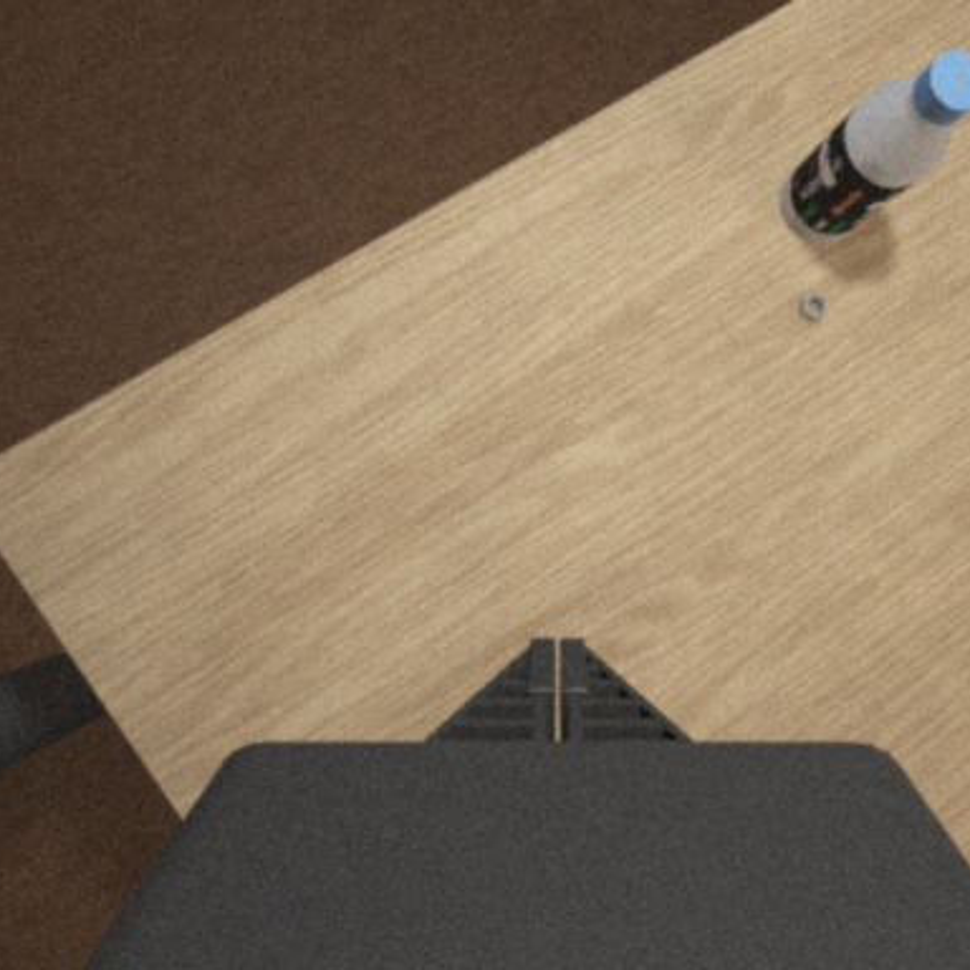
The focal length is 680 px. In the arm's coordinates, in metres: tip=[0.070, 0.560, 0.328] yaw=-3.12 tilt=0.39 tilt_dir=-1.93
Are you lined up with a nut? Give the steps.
Nut: at (819, 306)
Going straight down, the gripper lands at: (494, 583)
Error right in the image ≈ 0.215 m
Error up in the image ≈ 0.180 m
Image right, in the arm's axes = (cos(yaw), sin(yaw)) = (cos(-3.12), sin(-3.12)) = (-1.000, -0.022)
Image up, in the arm's axes = (-sin(yaw), cos(yaw)) = (0.022, -1.000)
Move = error right · image right + error up · image up = 0.215 · (-1.000, -0.022) + 0.180 · (0.022, -1.000) = (-0.211, -0.185) m
Target = tip + move = (0.070, 0.560) + (-0.211, -0.185) = (-0.141, 0.375) m
Distance to move = √((-0.211)² + (-0.185)²) = 0.281 m
Lined up (within 0.02 m)? 0.281 ≥ 0.02, so no
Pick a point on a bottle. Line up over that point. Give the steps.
Bottle: at (880, 147)
Going straight down, the gripper lands at: (494, 583)
Error right in the image ≈ 0.198 m
Error up in the image ≈ 0.236 m
Image right, in the arm's axes = (cos(yaw), sin(yaw)) = (cos(-3.12), sin(-3.12)) = (-1.000, -0.022)
Image up, in the arm's axes = (-sin(yaw), cos(yaw)) = (0.022, -1.000)
Move = error right · image right + error up · image up = 0.198 · (-1.000, -0.022) + 0.236 · (0.022, -1.000) = (-0.193, -0.240) m
Target = tip + move = (0.070, 0.560) + (-0.193, -0.240) = (-0.123, 0.320) m
Distance to move = √((-0.193)² + (-0.240)²) = 0.308 m
Lined up before moving (within 0.02 m)? 0.308 ≥ 0.02, so no
